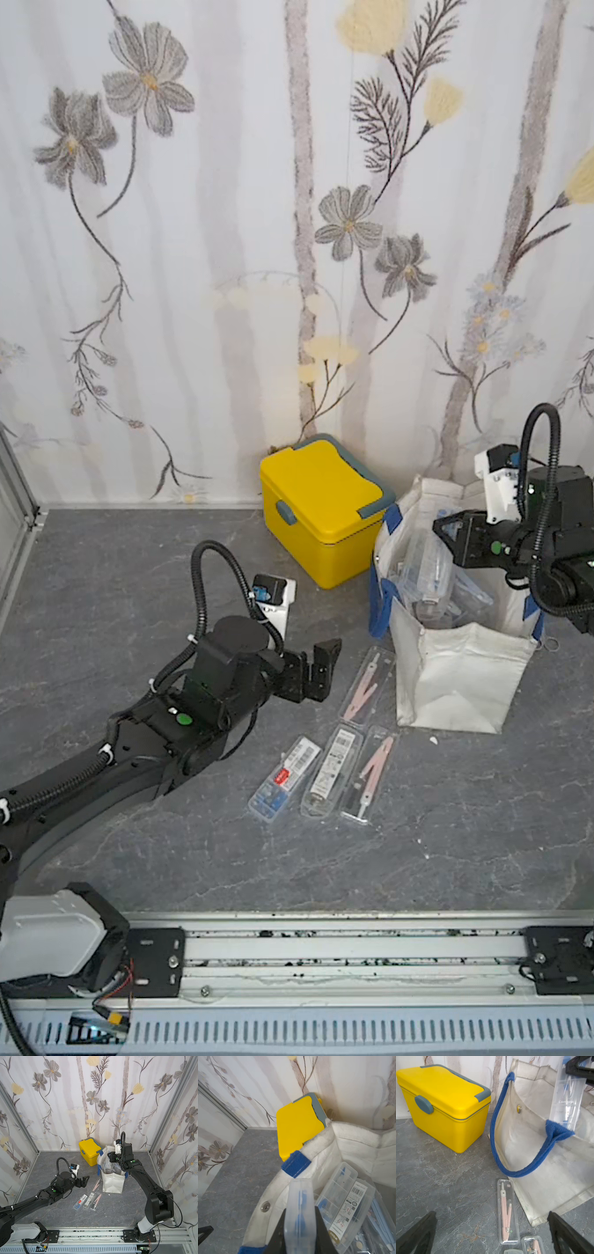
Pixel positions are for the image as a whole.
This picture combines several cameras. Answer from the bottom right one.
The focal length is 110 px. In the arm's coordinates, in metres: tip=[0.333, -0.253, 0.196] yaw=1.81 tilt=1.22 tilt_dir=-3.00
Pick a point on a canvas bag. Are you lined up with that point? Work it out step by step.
Canvas bag: pixel (554, 1179)
Where the gripper would land if lowered vertically: (471, 1242)
Offset right in the image ≈ 0.119 m
Offset up in the image ≈ 0.072 m
Image right, in the arm's axes = (cos(yaw), sin(yaw)) = (cos(1.81), sin(1.81)) = (-0.237, 0.972)
Image up, in the arm's axes = (-sin(yaw), cos(yaw)) = (-0.972, -0.237)
Move = offset right × image right + offset up × image up = 0.119 × (-0.237, 0.972) + 0.072 × (-0.972, -0.237) = (-0.098, 0.099) m
New position = tip + move = (0.333, -0.253) + (-0.098, 0.099) = (0.235, -0.154) m
Distance to move = √((-0.098)² + 0.099²) = 0.139 m
Lined up (within 0.02 m)? 0.139 ≥ 0.02, so no
